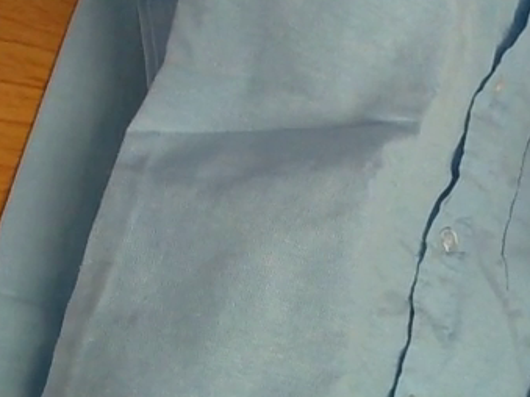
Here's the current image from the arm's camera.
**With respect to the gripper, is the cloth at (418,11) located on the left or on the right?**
Going by the photo, right.

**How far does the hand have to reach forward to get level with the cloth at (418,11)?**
14.2 centimeters from the fingertips.

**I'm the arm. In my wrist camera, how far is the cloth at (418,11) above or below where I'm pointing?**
Target offset 2.7 centimeters up.

